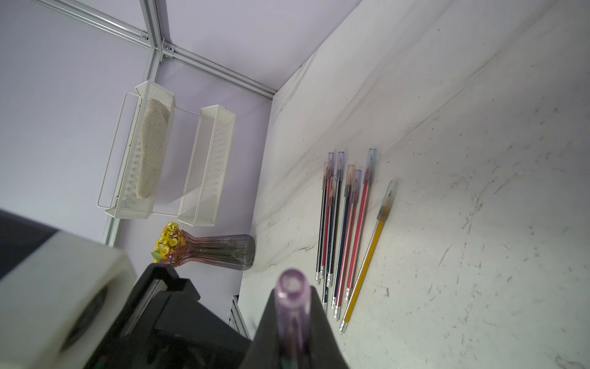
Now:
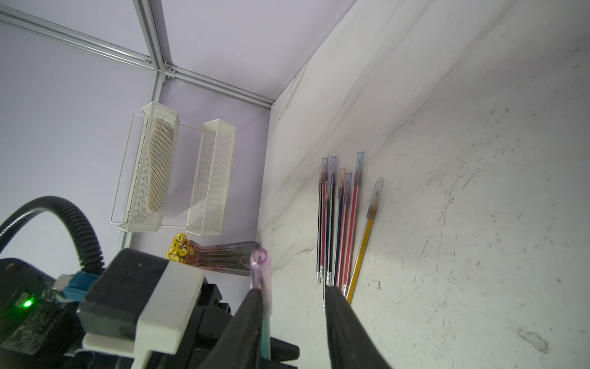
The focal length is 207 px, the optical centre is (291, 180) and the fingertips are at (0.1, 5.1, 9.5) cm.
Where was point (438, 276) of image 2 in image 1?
[458, 288]
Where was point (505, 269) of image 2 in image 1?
[543, 288]
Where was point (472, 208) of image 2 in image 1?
[505, 216]
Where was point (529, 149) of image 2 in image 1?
[581, 156]
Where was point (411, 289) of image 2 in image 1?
[425, 299]
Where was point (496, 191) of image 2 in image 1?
[536, 200]
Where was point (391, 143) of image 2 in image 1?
[408, 141]
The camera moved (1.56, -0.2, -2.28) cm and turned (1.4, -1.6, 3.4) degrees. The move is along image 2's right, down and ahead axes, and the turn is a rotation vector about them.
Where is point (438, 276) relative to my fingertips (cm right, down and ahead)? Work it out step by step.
In image 1: (458, 288)
Lens distortion: small
With the camera's turn undone = (458, 288) rotated by (-1.4, 1.6, -3.4) degrees = (477, 287)
Disparity in x = 477 - 438 = 39 px
Pixels from centre = 477 - 291 = 186 px
Depth = (focal length · move right - pixels from centre · move ahead) / disparity = (207 · 1.56 - 186 · (-2.28)) / 39 = (322.92 - (-424.08)) / 39 = 747 / 39 = 19.2 cm
Right of the camera ≈ 13.7 cm
Down from the camera ≈ 8.3 cm
From the fingertips = (right, down, depth) - fingertips = (13.7, 8.3, 19.2) - (0.1, 5.1, 9.5) = (13.6, 3.2, 9.7) cm
Between the fingers? no
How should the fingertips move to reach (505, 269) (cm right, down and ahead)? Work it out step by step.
In image 1: (543, 288)
Lens distortion: small
With the camera's turn undone = (543, 288) rotated by (-1.4, 1.6, -3.4) degrees = (568, 282)
Disparity in x = 568 - 505 = 63 px
Pixels from centre = 568 - 291 = 277 px
Depth = (focal length · move right - pixels from centre · move ahead) / disparity = (207 · 1.56 - 277 · (-2.28)) / 63 = (322.92 - (-631.56)) / 63 = 954.48 / 63 = 15.2 cm
Right of the camera ≈ 15.8 cm
Down from the camera ≈ 6.1 cm
From the fingertips = (right, down, depth) - fingertips = (15.8, 6.1, 15.2) - (0.1, 5.1, 9.5) = (15.7, 1.0, 5.7) cm
Between the fingers? no
